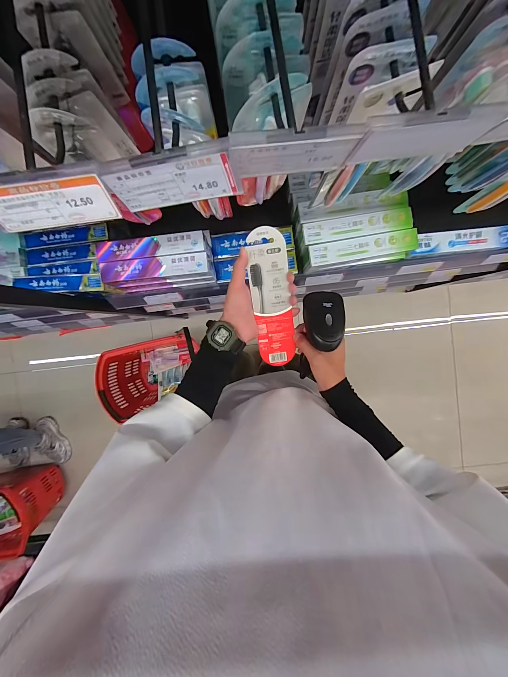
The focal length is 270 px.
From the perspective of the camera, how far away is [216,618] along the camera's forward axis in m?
0.165

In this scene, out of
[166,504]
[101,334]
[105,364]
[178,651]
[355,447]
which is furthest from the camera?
[101,334]

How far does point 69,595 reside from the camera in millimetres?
191

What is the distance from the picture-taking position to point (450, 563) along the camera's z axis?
0.673ft

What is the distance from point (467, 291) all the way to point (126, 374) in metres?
1.734

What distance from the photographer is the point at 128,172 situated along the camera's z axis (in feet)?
0.651

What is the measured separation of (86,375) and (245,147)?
1846 millimetres

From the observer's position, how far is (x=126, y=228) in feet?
2.177

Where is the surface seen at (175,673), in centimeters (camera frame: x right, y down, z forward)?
(-4.3, 18.2, 14.8)

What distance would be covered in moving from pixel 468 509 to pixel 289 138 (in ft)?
1.372

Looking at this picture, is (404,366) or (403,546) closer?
(403,546)

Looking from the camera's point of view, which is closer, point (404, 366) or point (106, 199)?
point (106, 199)

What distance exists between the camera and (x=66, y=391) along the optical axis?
64.57 inches

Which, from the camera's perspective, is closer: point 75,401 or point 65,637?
point 65,637

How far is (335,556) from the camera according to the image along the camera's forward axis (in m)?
0.196

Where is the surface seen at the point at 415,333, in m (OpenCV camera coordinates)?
(1.121, -0.038, 1.887)

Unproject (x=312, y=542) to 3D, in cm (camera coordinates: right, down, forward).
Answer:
(4.5, 15.5, 20.7)

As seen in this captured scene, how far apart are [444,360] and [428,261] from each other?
56.02 inches

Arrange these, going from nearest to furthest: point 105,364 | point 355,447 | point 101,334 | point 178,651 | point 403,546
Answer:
point 178,651 < point 403,546 < point 355,447 < point 105,364 < point 101,334

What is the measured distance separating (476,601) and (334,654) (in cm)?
11.0

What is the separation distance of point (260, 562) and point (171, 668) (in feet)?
0.228

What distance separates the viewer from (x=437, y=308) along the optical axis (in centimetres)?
146.1

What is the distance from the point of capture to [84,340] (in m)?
1.787
